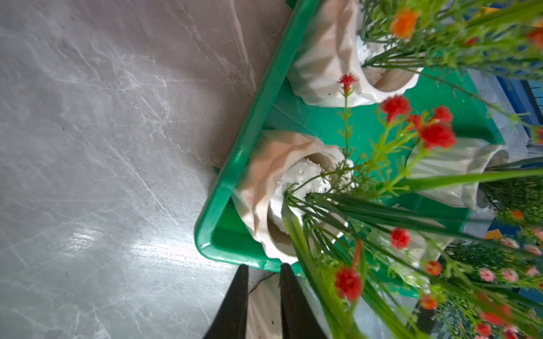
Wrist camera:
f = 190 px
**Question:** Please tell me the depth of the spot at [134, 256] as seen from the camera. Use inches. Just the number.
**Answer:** 6.9

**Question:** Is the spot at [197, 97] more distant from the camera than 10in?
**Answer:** No

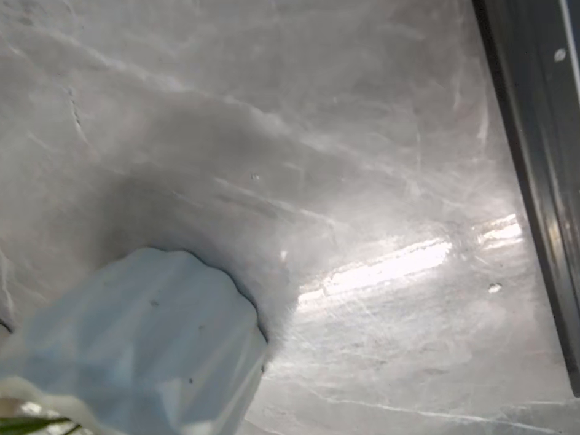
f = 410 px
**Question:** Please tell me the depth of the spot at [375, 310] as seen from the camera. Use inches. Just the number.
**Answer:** 7.2

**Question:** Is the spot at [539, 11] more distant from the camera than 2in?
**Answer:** Yes

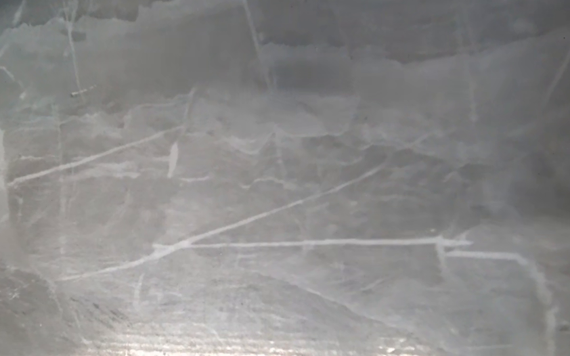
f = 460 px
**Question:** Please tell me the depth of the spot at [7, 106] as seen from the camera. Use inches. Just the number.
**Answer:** 5.8

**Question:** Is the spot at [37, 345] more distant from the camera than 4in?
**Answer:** Yes

